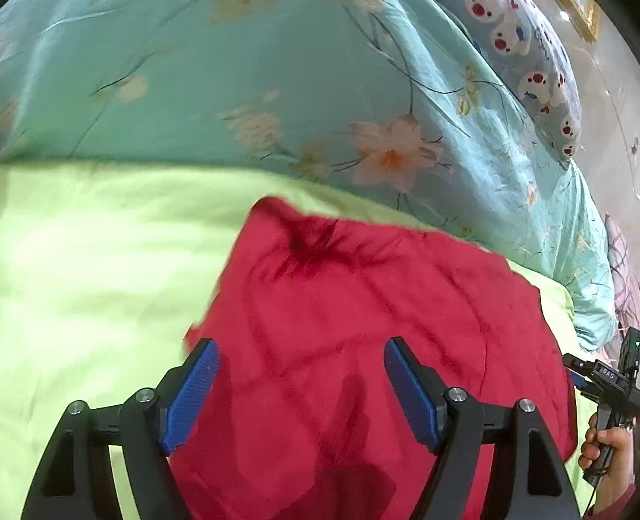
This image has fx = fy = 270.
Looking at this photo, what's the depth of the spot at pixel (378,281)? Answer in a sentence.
The camera sees the spot at pixel (378,281) at a depth of 193 mm.
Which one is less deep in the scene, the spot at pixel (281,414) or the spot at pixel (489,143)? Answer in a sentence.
In the comparison between the spot at pixel (281,414) and the spot at pixel (489,143), the closer to the camera is the spot at pixel (281,414).
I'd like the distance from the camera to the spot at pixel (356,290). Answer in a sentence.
Measured from the camera, the spot at pixel (356,290) is 182 mm away.
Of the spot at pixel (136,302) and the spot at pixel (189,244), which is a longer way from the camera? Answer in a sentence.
Between the spot at pixel (136,302) and the spot at pixel (189,244), the one lying at greater depth is the spot at pixel (189,244).
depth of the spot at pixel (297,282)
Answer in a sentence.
Looking through the camera, the spot at pixel (297,282) is about 171 mm away.
